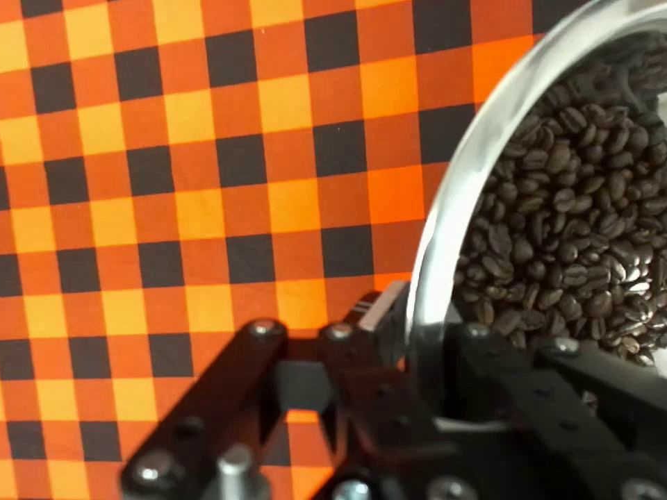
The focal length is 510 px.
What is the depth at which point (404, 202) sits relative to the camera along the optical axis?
1.292 feet

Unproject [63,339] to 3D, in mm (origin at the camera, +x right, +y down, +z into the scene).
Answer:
(-248, 82, 459)

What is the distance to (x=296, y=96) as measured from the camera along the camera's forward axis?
0.40 metres

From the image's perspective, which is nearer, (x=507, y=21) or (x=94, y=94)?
(x=507, y=21)

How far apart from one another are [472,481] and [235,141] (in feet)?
1.21

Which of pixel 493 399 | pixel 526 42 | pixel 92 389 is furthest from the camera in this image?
pixel 92 389

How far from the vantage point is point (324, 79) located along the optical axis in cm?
39.1

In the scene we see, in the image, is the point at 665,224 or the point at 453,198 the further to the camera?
the point at 665,224

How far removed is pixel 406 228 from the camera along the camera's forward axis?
1.300 ft

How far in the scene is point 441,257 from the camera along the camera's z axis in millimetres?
130

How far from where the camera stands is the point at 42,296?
45.6 cm

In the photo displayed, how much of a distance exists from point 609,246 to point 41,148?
44.0 cm

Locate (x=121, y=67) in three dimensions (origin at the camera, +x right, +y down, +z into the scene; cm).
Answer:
(-17.6, -15.2, 41.5)

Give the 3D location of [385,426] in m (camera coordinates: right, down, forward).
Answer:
(0.009, 0.031, 0.090)

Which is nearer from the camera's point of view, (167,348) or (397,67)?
(397,67)

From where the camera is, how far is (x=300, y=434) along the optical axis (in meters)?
0.12

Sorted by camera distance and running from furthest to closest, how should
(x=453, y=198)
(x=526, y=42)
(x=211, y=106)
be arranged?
(x=211, y=106)
(x=526, y=42)
(x=453, y=198)

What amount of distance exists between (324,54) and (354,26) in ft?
0.10

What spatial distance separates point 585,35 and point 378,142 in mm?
261

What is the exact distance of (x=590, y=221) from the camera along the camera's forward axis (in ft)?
0.65

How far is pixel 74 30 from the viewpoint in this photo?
417 millimetres

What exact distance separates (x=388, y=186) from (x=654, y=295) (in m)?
0.22

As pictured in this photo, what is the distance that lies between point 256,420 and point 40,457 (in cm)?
50.2
